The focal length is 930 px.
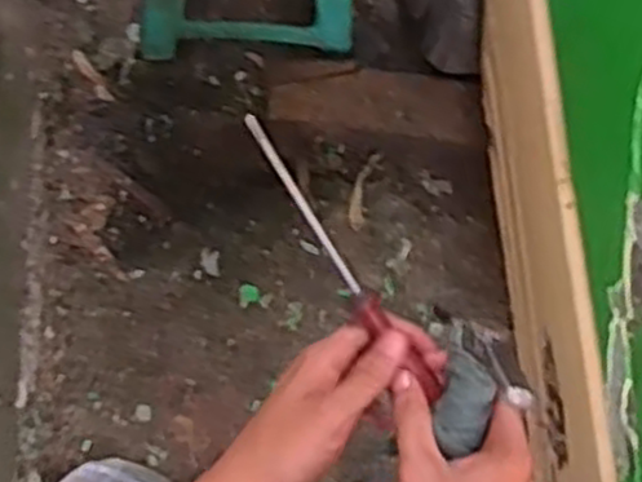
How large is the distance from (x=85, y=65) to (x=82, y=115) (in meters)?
0.082

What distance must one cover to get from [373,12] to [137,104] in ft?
1.385

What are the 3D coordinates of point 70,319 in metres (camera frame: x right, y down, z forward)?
(-0.373, 0.116, 1.395)

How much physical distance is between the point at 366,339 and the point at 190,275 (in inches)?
36.11

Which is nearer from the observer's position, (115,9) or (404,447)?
(404,447)

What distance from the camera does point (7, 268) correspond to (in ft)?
4.231

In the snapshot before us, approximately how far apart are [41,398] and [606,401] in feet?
2.916

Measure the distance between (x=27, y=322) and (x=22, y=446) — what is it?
175 millimetres

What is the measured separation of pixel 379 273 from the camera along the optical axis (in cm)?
142.6

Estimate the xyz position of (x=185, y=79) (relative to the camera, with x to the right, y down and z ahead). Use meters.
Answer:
(-0.215, -0.256, 1.456)

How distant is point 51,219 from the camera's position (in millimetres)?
1407

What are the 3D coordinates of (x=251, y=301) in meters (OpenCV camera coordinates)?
(-0.105, 0.091, 1.412)

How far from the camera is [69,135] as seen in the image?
4.695 ft

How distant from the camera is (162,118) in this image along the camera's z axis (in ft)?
4.770

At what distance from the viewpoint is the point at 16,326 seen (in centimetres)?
134.0

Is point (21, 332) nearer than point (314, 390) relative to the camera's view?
No

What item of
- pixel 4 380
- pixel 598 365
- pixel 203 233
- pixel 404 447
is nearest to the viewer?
pixel 404 447

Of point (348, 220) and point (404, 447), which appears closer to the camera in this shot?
point (404, 447)

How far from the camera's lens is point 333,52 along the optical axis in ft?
4.618

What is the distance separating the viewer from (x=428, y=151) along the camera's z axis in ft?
4.877

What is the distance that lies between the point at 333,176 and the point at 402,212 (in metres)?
0.121

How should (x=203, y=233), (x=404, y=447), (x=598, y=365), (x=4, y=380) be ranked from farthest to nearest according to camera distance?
(x=203, y=233) > (x=4, y=380) > (x=598, y=365) > (x=404, y=447)

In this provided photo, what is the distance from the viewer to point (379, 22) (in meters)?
1.537
